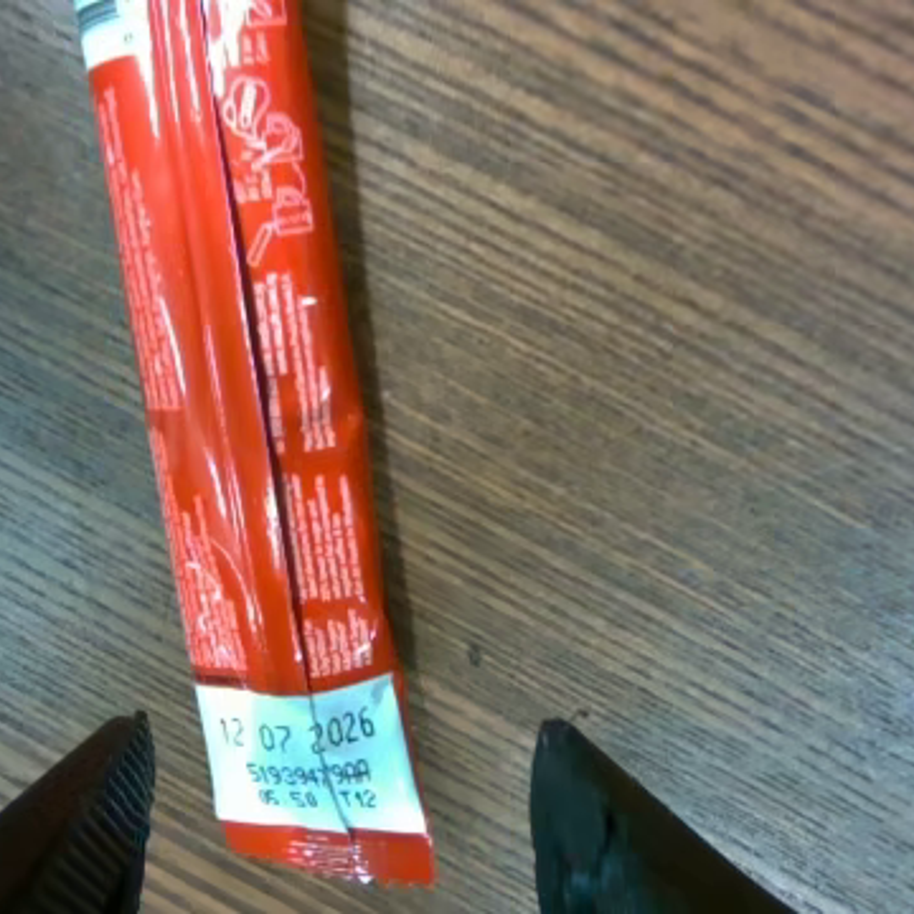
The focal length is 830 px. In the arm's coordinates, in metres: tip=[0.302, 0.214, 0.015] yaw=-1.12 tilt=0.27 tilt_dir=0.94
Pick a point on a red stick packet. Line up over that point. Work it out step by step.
Red stick packet: at (199, 64)
Going straight down, the gripper lands at: (355, 690)
Offset right in the picture ≈ -0.019 m
Offset up in the picture ≈ 0.079 m
Picture right, in the arm's axes = (cos(yaw), sin(yaw)) = (cos(-1.12), sin(-1.12)) = (0.436, -0.900)
Picture up, in the arm's axes = (-sin(yaw), cos(yaw)) = (0.900, 0.436)
Move = offset right × picture right + offset up × picture up = -0.019 × (0.436, -0.900) + 0.079 × (0.900, 0.436) = (0.063, 0.052) m
New position = tip + move = (0.302, 0.214) + (0.063, 0.052) = (0.365, 0.266) m
Distance to move = √(0.063² + 0.052²) = 0.082 m
Lined up before the move (within 0.02 m)? 0.082 ≥ 0.02, so no
